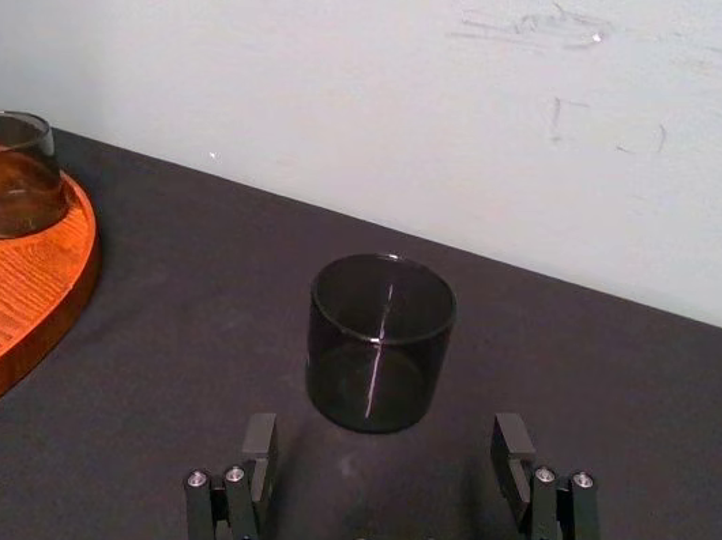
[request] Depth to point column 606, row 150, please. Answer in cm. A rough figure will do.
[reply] Its depth is about 34 cm.
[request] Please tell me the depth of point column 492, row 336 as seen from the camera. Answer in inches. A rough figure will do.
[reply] Roughly 13 in.
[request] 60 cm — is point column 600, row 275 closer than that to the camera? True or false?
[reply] True
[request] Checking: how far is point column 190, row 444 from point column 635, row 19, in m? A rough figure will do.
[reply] 0.32 m
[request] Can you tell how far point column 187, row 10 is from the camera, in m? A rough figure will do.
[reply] Roughly 0.40 m from the viewpoint.
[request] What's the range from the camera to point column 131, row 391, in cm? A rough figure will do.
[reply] Close to 26 cm.
